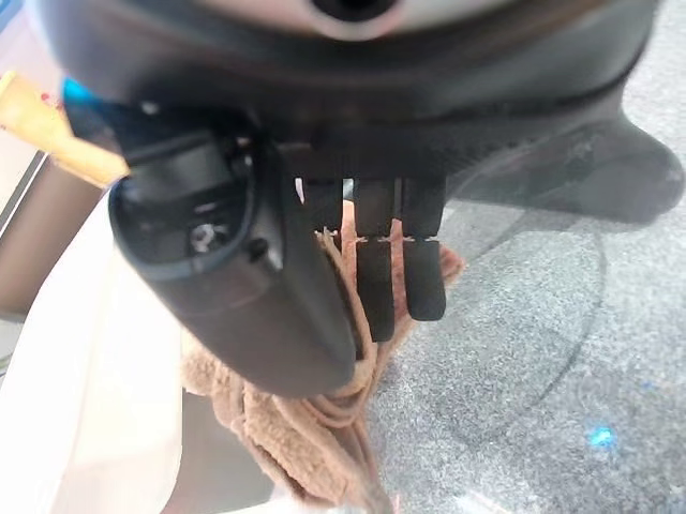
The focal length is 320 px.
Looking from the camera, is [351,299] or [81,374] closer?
[351,299]

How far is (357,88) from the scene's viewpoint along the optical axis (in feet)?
0.165

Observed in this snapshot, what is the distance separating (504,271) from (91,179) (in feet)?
2.052

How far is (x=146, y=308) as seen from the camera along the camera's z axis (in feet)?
0.832

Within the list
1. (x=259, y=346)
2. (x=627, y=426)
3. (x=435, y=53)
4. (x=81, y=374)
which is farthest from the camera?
(x=627, y=426)

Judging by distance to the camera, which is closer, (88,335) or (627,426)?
(88,335)

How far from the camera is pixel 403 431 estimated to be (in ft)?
1.624

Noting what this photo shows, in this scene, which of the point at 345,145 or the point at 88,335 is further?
the point at 88,335

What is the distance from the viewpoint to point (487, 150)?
6.4cm

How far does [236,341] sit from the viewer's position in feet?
0.216

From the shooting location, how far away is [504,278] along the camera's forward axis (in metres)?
0.520

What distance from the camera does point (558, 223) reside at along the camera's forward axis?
1.637ft

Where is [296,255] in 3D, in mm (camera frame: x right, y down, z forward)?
(-9, -2, 61)

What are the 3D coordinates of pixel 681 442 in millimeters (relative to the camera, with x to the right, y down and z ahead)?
(340, 177, 317)

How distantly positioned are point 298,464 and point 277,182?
108 millimetres

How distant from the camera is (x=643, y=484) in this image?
1.041ft

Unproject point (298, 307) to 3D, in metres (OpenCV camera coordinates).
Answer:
(-0.009, 0.008, 0.065)

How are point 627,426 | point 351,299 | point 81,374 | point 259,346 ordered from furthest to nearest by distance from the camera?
point 627,426 > point 81,374 > point 351,299 > point 259,346

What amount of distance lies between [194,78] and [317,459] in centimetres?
12.5

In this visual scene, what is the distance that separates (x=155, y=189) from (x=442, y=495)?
51.3cm

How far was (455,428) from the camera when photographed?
452 millimetres

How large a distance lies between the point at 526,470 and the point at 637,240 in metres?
0.328

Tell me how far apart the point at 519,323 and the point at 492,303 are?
0.049 m
